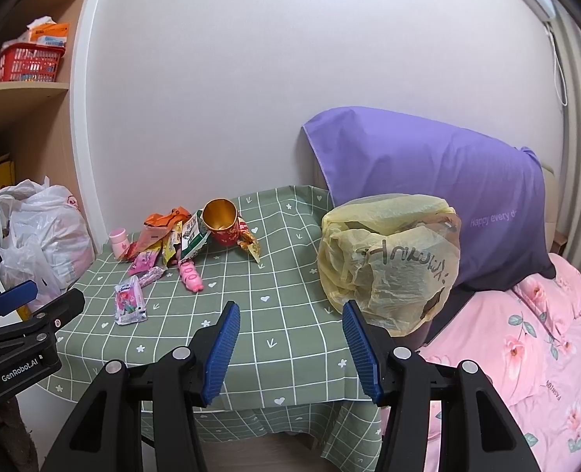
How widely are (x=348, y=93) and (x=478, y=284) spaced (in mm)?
685

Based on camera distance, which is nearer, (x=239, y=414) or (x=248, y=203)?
(x=239, y=414)

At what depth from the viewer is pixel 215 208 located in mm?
444

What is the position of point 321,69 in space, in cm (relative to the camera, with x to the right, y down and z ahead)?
(7.7, -41.3, 49.2)

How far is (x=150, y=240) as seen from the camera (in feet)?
1.484

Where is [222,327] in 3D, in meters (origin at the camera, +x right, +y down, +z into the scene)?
(-0.028, 0.037, 0.091)

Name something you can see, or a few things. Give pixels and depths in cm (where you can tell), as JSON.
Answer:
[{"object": "wrappers", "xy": [165, 238], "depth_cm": 48.2}, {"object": "yellow bag", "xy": [388, 258], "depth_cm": 27.4}, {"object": "pink floral bed", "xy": [524, 336]}]

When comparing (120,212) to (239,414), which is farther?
(120,212)

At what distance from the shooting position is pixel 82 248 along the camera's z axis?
0.418 m

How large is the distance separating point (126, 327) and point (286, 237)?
0.354 metres

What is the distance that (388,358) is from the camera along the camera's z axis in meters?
0.071

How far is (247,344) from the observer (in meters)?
0.297

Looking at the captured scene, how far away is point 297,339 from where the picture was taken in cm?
30.3

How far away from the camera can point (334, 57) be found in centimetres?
47.9

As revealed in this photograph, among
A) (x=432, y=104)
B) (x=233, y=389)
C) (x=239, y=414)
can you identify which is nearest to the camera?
(x=233, y=389)

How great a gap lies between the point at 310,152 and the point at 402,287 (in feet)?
1.381

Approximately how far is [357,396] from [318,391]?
6.0 centimetres

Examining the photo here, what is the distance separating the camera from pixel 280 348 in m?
0.291
